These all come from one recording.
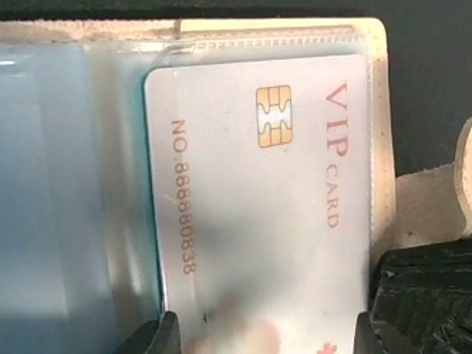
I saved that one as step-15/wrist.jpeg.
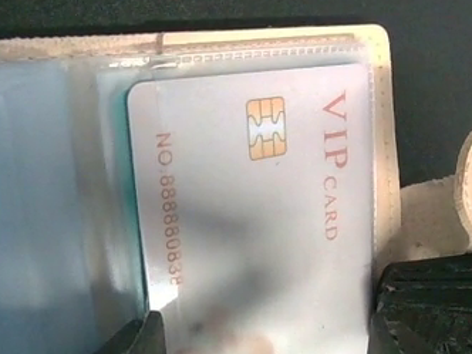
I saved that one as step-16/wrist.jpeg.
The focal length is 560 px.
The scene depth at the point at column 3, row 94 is 0.080m.
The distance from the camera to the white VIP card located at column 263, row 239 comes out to 0.108m.
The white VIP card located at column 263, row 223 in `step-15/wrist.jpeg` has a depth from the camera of 0.108m.
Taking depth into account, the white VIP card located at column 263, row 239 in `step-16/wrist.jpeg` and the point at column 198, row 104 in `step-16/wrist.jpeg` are 0.029m apart.
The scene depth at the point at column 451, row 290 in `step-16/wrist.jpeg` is 0.119m.
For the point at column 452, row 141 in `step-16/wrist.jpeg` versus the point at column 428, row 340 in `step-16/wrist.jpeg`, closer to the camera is the point at column 428, row 340 in `step-16/wrist.jpeg`.
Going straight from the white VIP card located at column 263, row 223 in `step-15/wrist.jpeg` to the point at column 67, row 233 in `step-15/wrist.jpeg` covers 0.038m.
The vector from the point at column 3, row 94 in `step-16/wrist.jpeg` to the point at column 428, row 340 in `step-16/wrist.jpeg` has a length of 0.097m.
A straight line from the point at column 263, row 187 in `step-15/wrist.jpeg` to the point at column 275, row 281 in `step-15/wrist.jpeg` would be 0.020m long.
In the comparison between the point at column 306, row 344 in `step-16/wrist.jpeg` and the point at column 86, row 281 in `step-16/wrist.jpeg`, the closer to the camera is the point at column 86, row 281 in `step-16/wrist.jpeg`.
